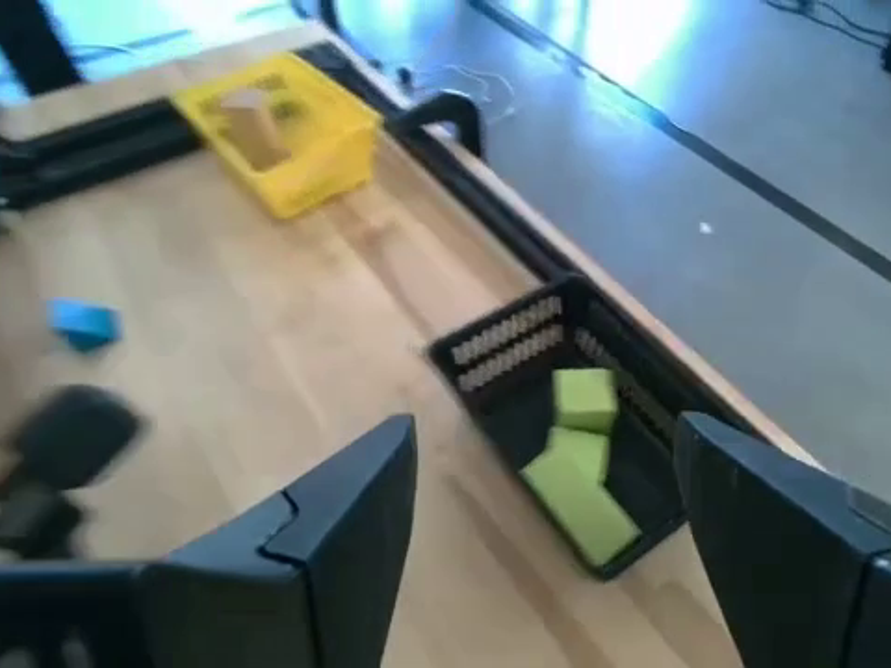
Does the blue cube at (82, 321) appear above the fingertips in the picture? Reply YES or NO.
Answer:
YES.
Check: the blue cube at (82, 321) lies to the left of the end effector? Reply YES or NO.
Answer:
YES.
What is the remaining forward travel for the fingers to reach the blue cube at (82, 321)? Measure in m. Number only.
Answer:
0.282
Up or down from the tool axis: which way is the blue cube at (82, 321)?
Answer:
down
